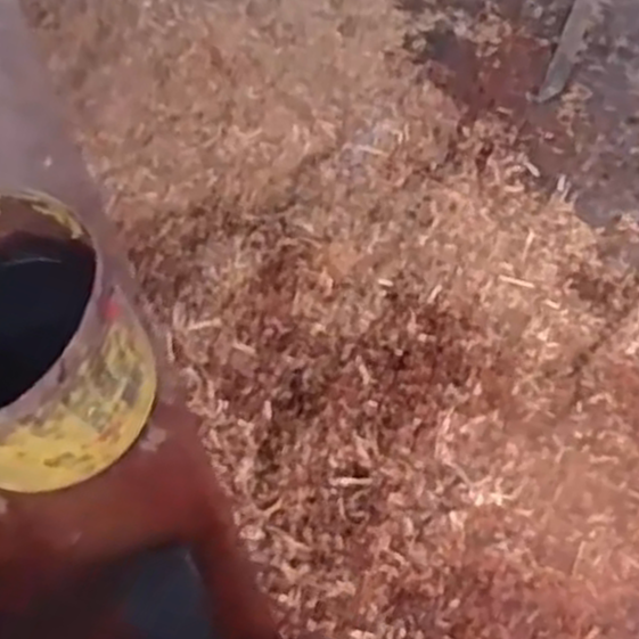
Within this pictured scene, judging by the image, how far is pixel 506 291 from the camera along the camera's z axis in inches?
64.30

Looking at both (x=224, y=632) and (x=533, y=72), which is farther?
(x=533, y=72)

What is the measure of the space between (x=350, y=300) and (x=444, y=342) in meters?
0.183

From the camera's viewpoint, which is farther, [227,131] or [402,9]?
[402,9]

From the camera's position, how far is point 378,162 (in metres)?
1.780

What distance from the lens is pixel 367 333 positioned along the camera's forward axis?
1.574 m

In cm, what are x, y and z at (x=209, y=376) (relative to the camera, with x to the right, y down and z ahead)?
(-17.5, 9.4, 149.6)

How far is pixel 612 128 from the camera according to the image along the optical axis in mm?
1909

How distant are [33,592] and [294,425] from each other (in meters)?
0.829

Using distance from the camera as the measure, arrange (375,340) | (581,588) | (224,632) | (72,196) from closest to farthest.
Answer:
(224,632)
(72,196)
(581,588)
(375,340)

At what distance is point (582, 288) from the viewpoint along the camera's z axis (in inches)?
66.94

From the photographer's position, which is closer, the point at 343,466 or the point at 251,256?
the point at 343,466

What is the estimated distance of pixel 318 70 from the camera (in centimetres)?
193.3

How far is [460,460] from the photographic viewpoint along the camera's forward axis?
4.760 ft

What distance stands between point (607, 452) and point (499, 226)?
49.8 centimetres

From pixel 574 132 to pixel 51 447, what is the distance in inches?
61.16

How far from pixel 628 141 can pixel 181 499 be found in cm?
152.5

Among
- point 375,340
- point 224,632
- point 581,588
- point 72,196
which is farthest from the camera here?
point 375,340

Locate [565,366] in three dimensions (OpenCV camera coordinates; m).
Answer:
(0.444, 0.084, 1.584)

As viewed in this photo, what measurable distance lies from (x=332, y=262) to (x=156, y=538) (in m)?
1.022

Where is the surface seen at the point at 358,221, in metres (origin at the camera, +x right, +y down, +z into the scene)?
(0.076, -0.180, 1.691)

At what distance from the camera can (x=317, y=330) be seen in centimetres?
157.1

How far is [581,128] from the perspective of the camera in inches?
75.26
